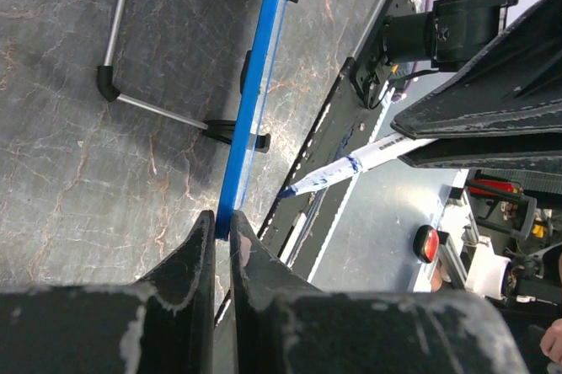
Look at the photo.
- left shift needed to align gripper with the marker? (Y/N)
= N
- Along the gripper's pointing direction, would the marker lie beyond a 0.008 m advance? (Y/N)
= Y
